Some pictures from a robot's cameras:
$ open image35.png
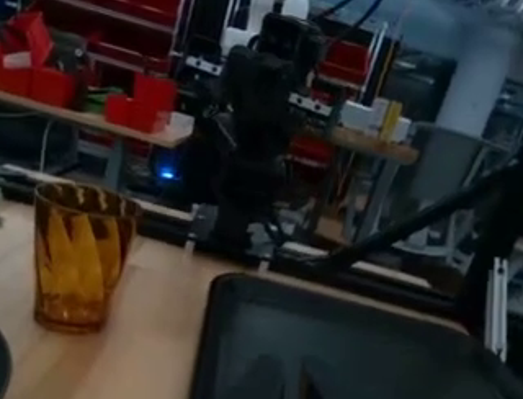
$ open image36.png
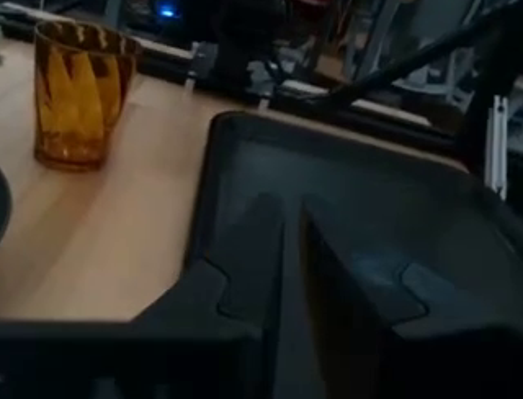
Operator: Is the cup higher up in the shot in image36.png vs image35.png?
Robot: Yes
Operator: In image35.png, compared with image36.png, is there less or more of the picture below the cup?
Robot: Less
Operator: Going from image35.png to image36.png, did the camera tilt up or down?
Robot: Down
